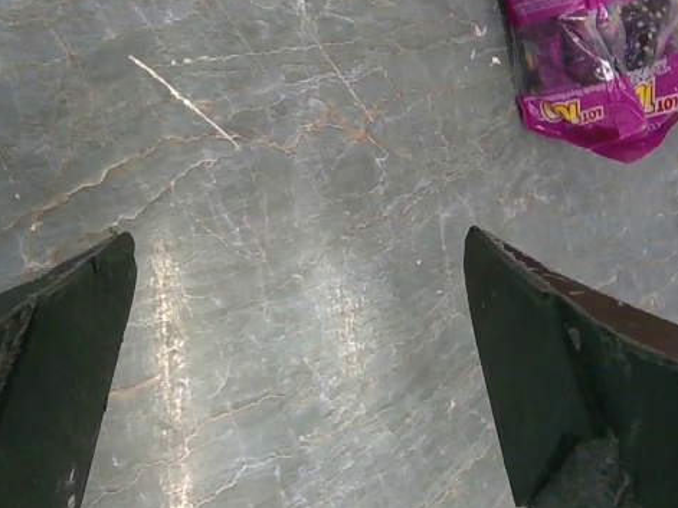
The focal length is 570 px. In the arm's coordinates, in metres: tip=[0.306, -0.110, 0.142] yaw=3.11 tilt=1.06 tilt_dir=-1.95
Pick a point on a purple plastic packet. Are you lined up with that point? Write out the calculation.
Purple plastic packet: at (608, 58)
Where the gripper would land, going straight down: (150, 237)
Offset right in the picture ≈ 0.272 m
Offset up in the picture ≈ 0.110 m
Picture right, in the arm's axes = (cos(yaw), sin(yaw)) = (cos(3.11), sin(3.11)) = (-1.000, 0.032)
Picture up, in the arm's axes = (-sin(yaw), cos(yaw)) = (-0.032, -1.000)
Move = offset right · picture right + offset up · picture up = 0.272 · (-1.000, 0.032) + 0.110 · (-0.032, -1.000) = (-0.276, -0.101) m
Target = tip + move = (0.306, -0.110) + (-0.276, -0.101) = (0.030, -0.211) m
Length of the move = √((-0.276)² + (-0.101)²) = 0.294 m
Lined up (within 0.02 m)? 0.294 ≥ 0.02, so no
